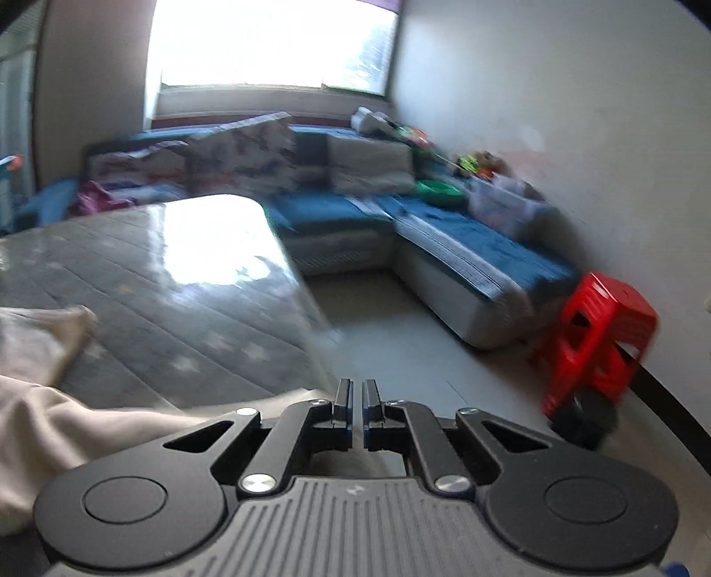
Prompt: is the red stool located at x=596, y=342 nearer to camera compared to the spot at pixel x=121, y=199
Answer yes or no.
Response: Yes

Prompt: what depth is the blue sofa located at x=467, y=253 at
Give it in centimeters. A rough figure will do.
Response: Looks like 138 centimeters.

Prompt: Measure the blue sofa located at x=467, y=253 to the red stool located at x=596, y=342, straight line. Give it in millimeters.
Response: They're about 675 millimeters apart.

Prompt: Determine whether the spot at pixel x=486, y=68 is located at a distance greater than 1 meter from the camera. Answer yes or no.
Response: Yes

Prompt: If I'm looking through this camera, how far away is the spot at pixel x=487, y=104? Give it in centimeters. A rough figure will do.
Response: Maybe 178 centimeters.

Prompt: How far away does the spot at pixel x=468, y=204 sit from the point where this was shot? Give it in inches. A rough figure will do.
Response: The spot at pixel x=468, y=204 sits about 73 inches away.

